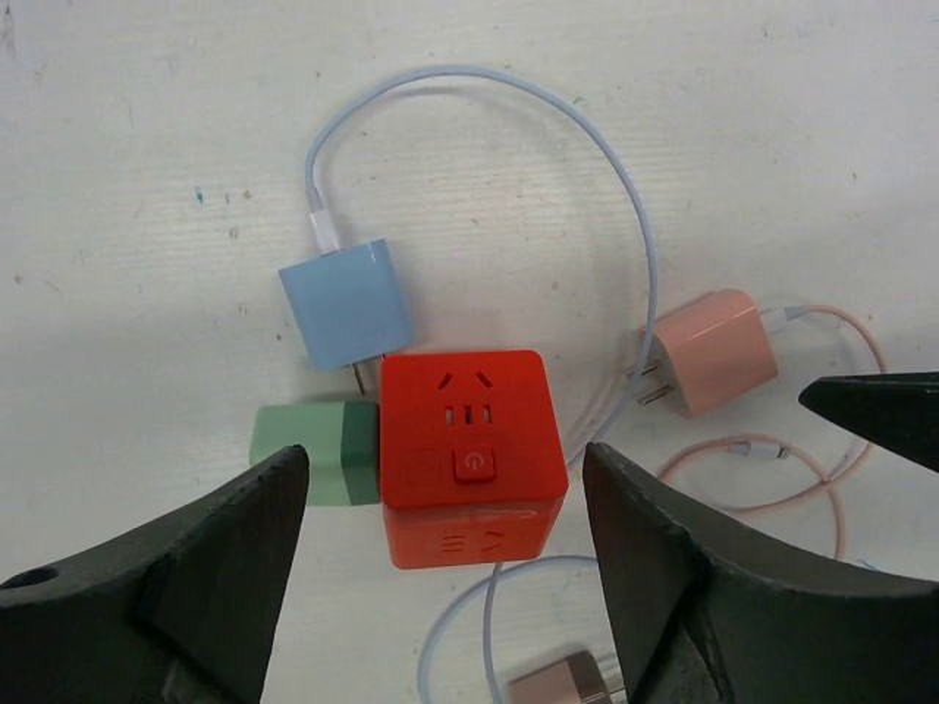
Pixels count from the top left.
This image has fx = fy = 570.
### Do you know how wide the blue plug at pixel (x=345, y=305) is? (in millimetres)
42 millimetres

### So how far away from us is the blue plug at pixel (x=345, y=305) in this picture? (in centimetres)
21 centimetres

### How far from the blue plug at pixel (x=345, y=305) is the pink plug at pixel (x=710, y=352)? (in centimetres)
15 centimetres

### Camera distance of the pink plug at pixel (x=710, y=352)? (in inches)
9 inches

